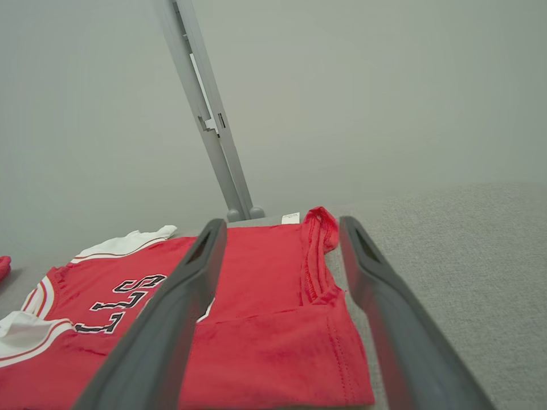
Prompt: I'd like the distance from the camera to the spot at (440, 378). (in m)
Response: Close to 0.057 m.

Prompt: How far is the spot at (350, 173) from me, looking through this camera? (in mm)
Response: Looks like 725 mm.

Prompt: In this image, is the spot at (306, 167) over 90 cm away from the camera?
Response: No.

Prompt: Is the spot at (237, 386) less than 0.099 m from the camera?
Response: No.

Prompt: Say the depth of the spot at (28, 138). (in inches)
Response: Close to 29.7 in.

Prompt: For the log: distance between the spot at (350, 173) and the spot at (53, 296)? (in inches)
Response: Straight line: 25.3 in.

